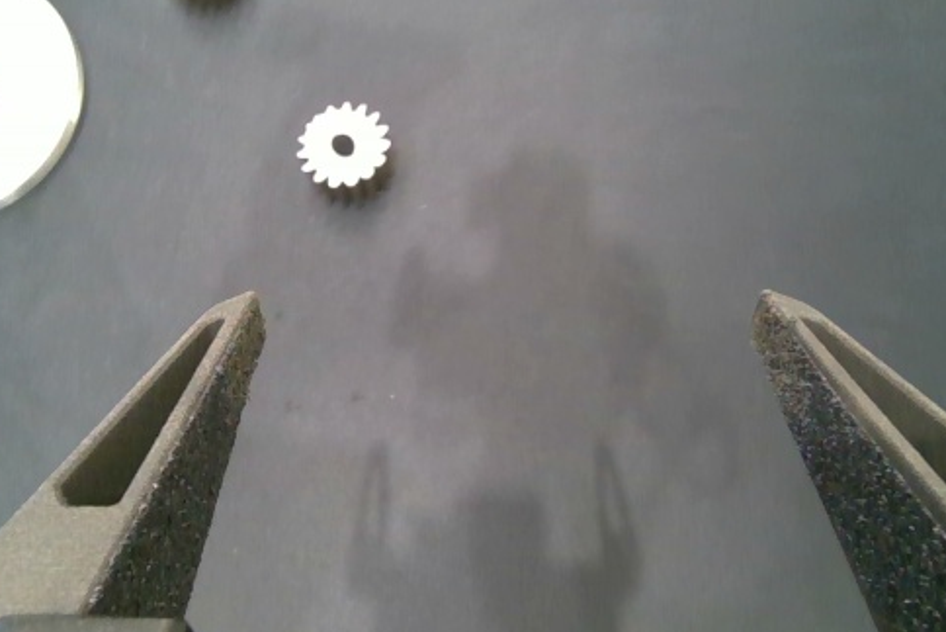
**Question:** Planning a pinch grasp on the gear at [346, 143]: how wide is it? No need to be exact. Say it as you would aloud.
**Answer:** four centimetres

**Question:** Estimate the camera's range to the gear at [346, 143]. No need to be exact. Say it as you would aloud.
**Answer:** thirty-one centimetres

